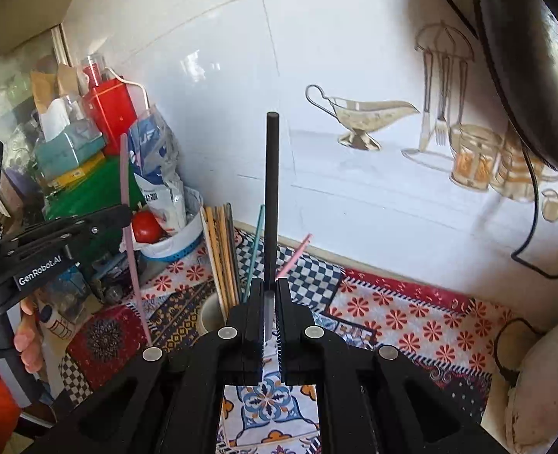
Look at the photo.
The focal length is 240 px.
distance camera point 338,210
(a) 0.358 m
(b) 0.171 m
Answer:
(a) 0.358 m
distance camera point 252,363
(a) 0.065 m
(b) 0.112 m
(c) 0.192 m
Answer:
(a) 0.065 m
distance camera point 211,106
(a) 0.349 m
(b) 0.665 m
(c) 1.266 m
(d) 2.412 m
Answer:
(a) 0.349 m
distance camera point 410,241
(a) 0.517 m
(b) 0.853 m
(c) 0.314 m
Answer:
(c) 0.314 m
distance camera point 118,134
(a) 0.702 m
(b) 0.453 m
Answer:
(b) 0.453 m
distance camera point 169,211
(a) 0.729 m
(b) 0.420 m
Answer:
(b) 0.420 m
